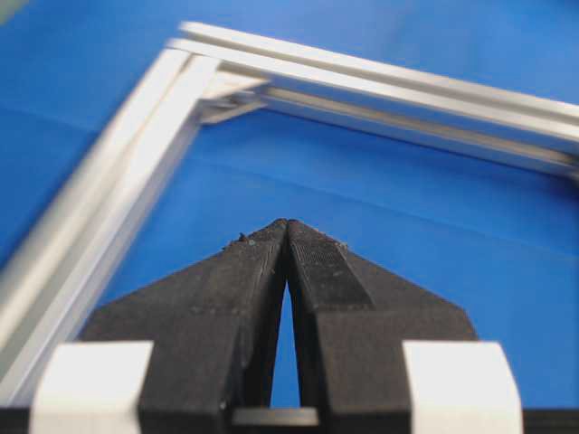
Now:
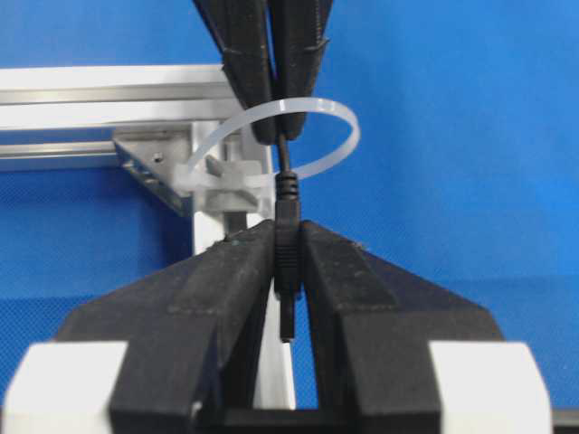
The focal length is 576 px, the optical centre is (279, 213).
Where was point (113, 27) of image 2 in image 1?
[531, 82]
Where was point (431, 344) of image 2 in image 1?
on the gripper
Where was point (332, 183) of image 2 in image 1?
out of view
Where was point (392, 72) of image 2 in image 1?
out of view
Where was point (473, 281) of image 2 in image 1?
out of view
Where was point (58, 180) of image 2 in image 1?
[499, 167]
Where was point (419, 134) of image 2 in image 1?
out of view
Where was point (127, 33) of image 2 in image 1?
[541, 88]
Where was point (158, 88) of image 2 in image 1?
out of view
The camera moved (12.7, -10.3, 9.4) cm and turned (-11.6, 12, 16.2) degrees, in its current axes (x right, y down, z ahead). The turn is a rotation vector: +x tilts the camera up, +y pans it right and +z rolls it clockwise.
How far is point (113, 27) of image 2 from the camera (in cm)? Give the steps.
Same point in image 1: (531, 82)
Lens distortion: small
Corrected for the turn = (531, 82) rotated by (11.6, -12, -16.2) degrees = (350, -86)
Shift in x = 350 - 113 = 237 px
Pixels from centre = 350 - 279 = 71 px
Depth = (focal length · move right - pixels from centre · move ahead) / shift = (576 · 12.7 - 71 · 9.4) / 237 = (7315.2 - 667.4) / 237 = 6647.8 / 237 = 28.0 cm
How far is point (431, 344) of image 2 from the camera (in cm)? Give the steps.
Same point in image 1: it moves with the camera, so can't triangulate
Depth by eye ≈ 6.9 cm
